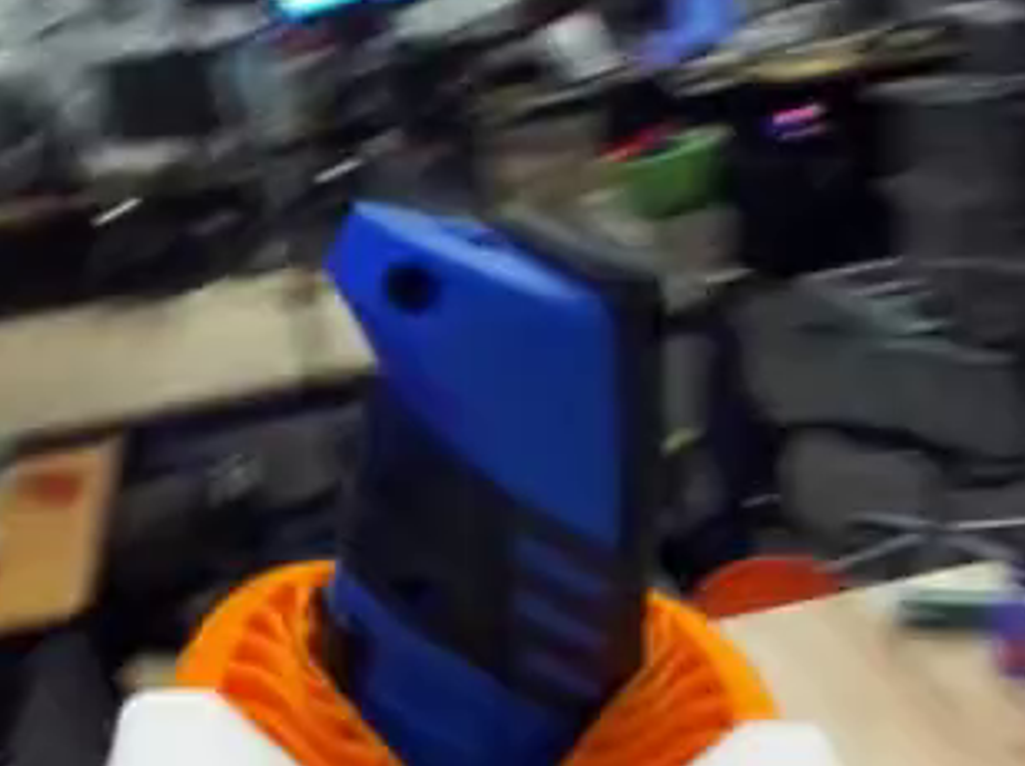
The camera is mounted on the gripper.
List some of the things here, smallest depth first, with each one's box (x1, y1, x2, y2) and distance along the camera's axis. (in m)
1. orange round object: [690, 554, 846, 620]; 1.238 m
2. green bin: [614, 126, 723, 219]; 2.136 m
3. black computer monitor: [103, 50, 226, 143]; 4.551 m

